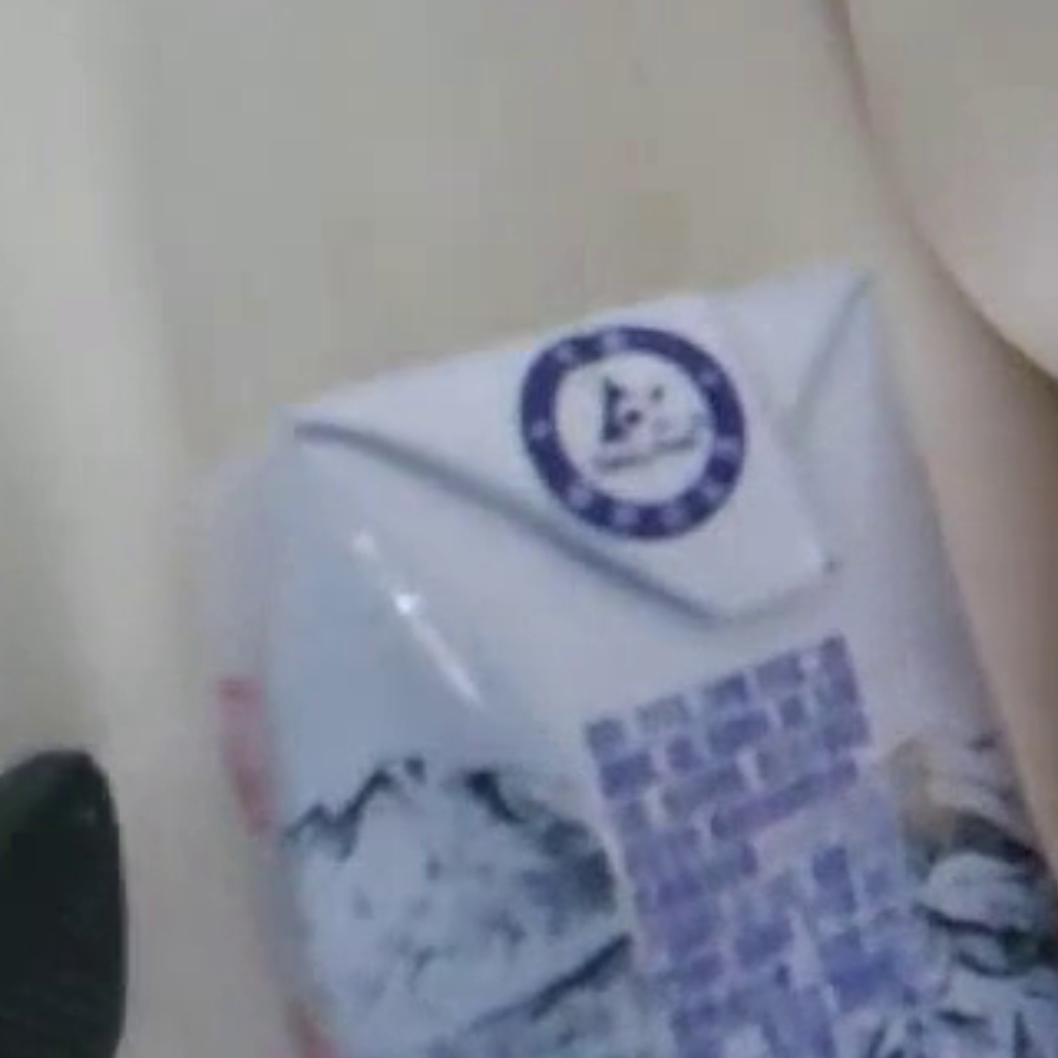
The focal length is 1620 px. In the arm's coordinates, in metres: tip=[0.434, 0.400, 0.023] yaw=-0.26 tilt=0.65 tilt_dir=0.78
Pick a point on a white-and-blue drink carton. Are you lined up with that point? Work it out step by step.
White-and-blue drink carton: pixel (672, 808)
Where the gripper would land if it went straight down: (625, 870)
Gap right in the picture ~ -0.010 m (measured in the arm's xy plane; from this camera angle, the point appears right of the landing spot)
Gap up in the picture ~ 0.006 m
Picture right, in the arm's axes = (cos(yaw), sin(yaw)) = (cos(-0.26), sin(-0.26)) = (0.966, -0.257)
Picture up, in the arm's axes = (-sin(yaw), cos(yaw)) = (0.257, 0.966)
Move = gap right * picture right + gap up * picture up = -0.010 * (0.966, -0.257) + 0.006 * (0.257, 0.966) = (-0.008, 0.008) m
New position = tip + move = (0.434, 0.400) + (-0.008, 0.008) = (0.426, 0.408) m
Distance to move = sqrt((-0.008)**2 + 0.008**2) = 0.011 m
Lined up (within 0.02 m)? 0.011 < 0.02, so yes
